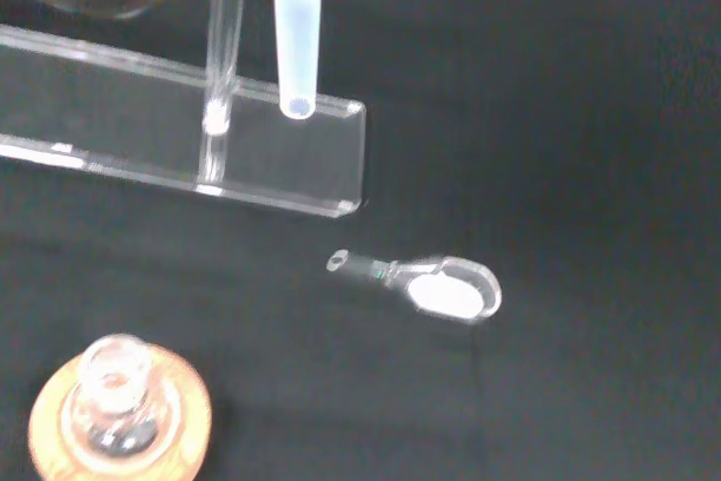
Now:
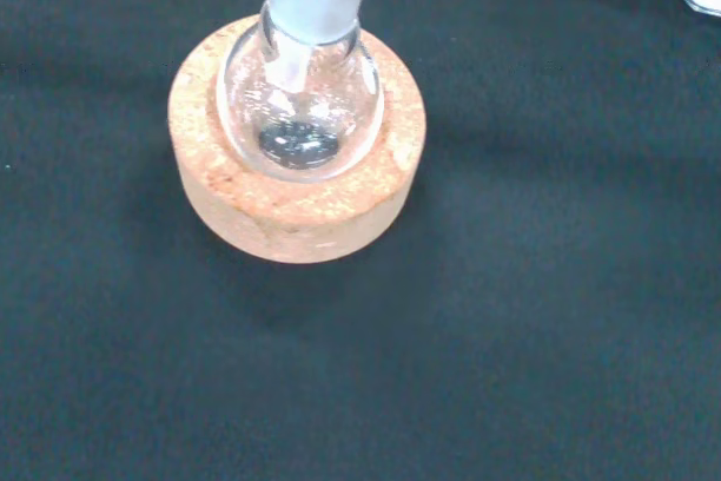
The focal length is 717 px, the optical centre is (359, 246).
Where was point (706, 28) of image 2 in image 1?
[425, 319]
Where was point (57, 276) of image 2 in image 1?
out of view
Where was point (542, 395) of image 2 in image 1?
out of view
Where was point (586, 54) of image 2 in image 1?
[339, 343]
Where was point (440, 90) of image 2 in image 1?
[233, 376]
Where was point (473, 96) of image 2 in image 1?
[256, 380]
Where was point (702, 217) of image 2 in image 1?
[405, 467]
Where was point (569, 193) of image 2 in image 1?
[316, 454]
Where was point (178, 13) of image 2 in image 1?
[46, 325]
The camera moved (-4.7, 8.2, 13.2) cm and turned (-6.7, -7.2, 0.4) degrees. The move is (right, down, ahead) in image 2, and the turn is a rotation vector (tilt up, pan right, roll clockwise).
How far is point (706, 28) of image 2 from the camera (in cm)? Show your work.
Same point in image 1: (425, 319)
Lens distortion: small
Without the rotation = (425, 319) rotated by (6.7, 7.2, -0.4) degrees = (517, 235)
Parallax in y = 235 − 28 = 207 px
Pixels from centre = 235 − 246 = -11 px
Depth = (focal length × move down − pixels from centre × move ahead) / parallax = (717 × 8.2 − (-11) × 13.2) / 207 = (5879.4 − (-145.2)) / 207 = 6024.6 / 207 = 29.1 cm
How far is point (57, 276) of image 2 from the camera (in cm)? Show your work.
Same point in image 1: out of view, so can't triangulate
Estimated depth ≈ 21.7 cm
